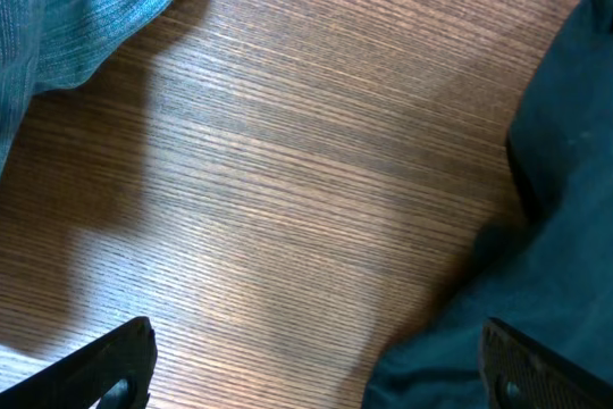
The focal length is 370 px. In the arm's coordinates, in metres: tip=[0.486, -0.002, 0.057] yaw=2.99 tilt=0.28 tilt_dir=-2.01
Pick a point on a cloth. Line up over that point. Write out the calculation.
Cloth: at (580, 283)
Where the gripper would land: (304, 254)
Offset right in the picture ≈ 0.126 m
Offset up in the picture ≈ -0.015 m
Picture right, in the arm's axes = (cos(yaw), sin(yaw)) = (cos(2.99), sin(2.99)) = (-0.989, 0.151)
Picture up, in the arm's axes = (-sin(yaw), cos(yaw)) = (-0.151, -0.989)
Move = offset right * picture right + offset up * picture up = 0.126 * (-0.989, 0.151) + (-0.015) * (-0.151, -0.989) = (-0.122, 0.034) m
New position = tip + move = (0.486, -0.002) + (-0.122, 0.034) = (0.364, 0.032) m
Distance to move = sqrt((-0.122)^2 + 0.034^2) = 0.127 m
Lined up before moving (within 0.02 m)? 0.127 >= 0.02, so no
